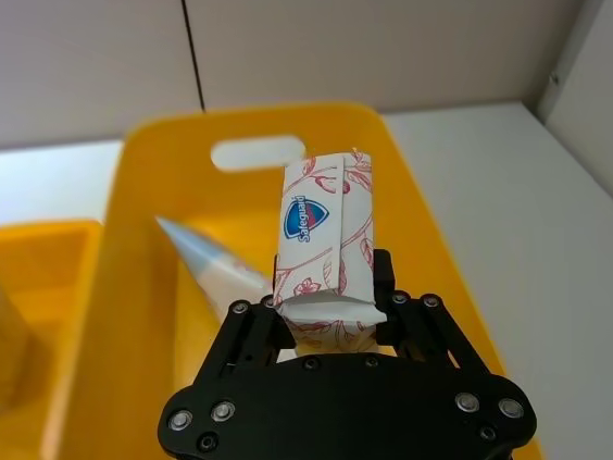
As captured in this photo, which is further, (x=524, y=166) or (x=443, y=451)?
(x=524, y=166)

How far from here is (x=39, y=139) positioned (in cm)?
49.9

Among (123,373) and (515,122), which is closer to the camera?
(123,373)

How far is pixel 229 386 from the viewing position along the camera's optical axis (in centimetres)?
11.6

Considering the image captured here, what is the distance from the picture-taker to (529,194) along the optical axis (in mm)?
444

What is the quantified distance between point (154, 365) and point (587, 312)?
13.50 inches

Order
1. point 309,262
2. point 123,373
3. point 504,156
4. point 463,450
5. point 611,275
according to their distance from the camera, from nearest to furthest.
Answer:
point 463,450, point 309,262, point 123,373, point 611,275, point 504,156

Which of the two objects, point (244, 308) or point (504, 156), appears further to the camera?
point (504, 156)

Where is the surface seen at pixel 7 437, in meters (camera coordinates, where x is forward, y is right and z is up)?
(0.276, -0.189, -0.131)

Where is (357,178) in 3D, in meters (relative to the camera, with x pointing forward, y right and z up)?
(0.151, 0.018, 0.018)

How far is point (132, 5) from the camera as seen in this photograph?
1.330 ft

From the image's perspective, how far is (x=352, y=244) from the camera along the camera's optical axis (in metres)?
0.145

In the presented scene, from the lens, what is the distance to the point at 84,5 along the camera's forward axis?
0.400 m

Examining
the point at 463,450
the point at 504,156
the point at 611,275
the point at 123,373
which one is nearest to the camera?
the point at 463,450

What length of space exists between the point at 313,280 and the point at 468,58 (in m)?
0.445

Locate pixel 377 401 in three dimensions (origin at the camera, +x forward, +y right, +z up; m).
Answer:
(0.107, 0.018, -0.043)

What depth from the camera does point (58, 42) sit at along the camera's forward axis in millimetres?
423

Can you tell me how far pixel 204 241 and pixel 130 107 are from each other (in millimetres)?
249

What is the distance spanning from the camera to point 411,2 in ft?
1.409

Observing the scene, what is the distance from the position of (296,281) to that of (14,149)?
500 mm

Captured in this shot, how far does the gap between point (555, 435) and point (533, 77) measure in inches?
16.23

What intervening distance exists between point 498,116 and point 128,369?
0.500 meters

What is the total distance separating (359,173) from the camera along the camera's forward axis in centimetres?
15.2
